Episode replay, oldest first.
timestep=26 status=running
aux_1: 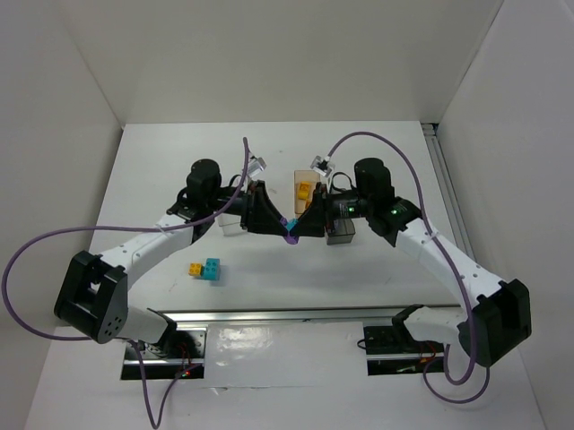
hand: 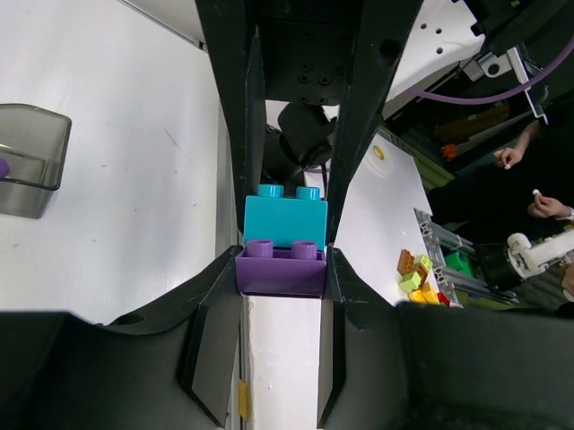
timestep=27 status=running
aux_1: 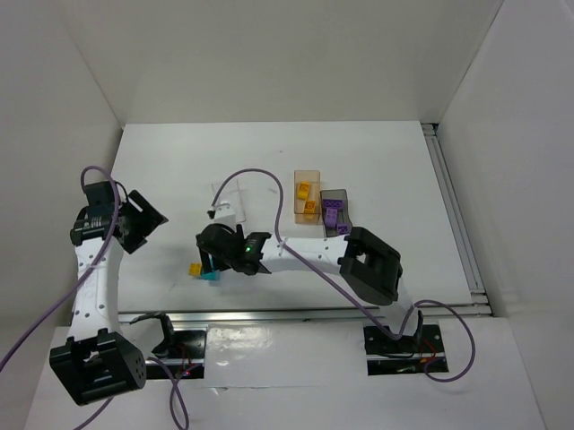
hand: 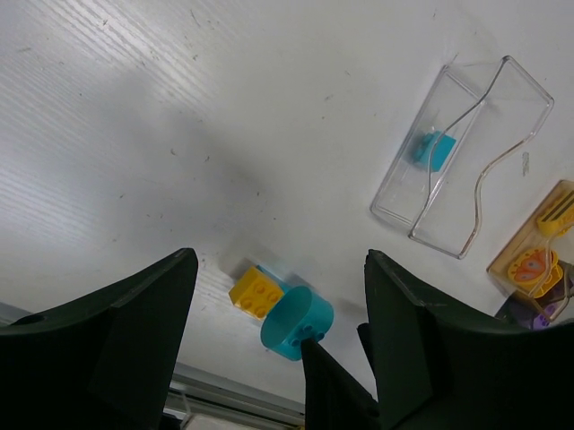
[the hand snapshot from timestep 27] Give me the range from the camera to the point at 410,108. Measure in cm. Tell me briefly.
Approximately 32.5 cm.
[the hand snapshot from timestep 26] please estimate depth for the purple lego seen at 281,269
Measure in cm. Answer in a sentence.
The purple lego seen at 281,269 sits about 12.4 cm away.
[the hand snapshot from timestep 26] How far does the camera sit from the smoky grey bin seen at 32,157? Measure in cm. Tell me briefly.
Estimated at 34.2 cm.
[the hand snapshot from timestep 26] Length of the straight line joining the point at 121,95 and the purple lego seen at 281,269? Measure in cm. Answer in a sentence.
That's roughly 42.8 cm.
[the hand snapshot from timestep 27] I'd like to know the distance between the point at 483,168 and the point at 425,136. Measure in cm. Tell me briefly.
Just about 9.8 cm.
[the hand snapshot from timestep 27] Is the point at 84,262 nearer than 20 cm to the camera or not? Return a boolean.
false
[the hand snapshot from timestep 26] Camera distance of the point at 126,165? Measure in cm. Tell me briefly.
Roughly 41.0 cm.
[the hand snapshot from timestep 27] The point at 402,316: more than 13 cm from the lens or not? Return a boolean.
false
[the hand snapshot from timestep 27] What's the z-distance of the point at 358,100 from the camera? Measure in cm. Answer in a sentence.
The point at 358,100 sits about 30.2 cm away.
